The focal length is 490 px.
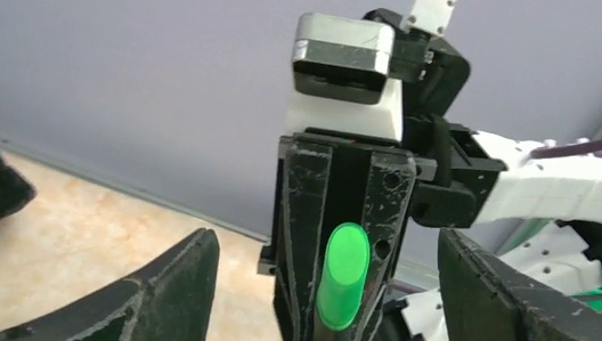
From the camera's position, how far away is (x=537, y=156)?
388 mm

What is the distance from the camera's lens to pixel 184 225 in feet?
2.405

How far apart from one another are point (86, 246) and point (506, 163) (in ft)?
1.652

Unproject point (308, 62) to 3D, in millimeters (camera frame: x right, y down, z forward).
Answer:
(3, -45, 208)

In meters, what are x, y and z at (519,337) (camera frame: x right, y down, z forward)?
(0.038, 0.029, 0.083)

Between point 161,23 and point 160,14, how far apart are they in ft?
0.041

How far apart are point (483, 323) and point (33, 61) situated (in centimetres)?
75.6

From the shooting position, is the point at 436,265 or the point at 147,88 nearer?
the point at 147,88

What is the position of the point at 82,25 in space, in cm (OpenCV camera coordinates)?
(-29.3, -19.5, 67.8)

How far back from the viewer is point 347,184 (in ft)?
0.796

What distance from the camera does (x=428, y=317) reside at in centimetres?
49.8

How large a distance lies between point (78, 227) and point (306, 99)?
1.645ft

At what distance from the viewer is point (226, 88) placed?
715 mm

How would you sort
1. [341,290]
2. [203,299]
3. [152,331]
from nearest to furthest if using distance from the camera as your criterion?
[152,331]
[203,299]
[341,290]

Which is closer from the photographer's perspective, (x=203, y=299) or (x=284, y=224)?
(x=203, y=299)

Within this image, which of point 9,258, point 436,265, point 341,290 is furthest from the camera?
point 436,265

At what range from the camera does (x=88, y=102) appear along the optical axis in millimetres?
736

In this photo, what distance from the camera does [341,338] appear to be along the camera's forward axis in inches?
7.92

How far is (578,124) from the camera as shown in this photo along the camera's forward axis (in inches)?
28.13

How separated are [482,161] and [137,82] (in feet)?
1.736

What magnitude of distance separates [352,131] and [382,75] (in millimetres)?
47

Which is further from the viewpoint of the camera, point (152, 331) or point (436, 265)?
point (436, 265)

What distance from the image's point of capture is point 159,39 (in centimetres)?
68.2
